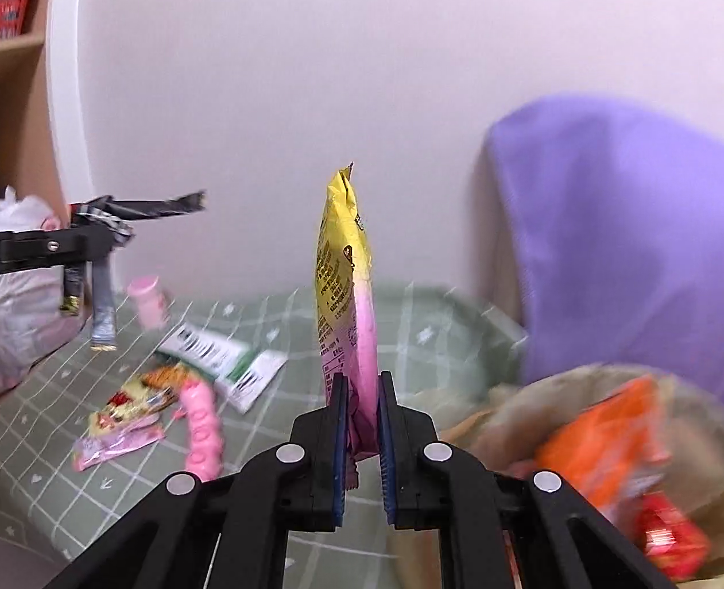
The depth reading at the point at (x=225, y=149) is 15 in.
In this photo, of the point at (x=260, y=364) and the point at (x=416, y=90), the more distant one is the point at (x=260, y=364).
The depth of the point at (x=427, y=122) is 13 in.
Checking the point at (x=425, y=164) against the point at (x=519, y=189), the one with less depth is the point at (x=519, y=189).
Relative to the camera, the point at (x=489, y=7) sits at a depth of 10 in.
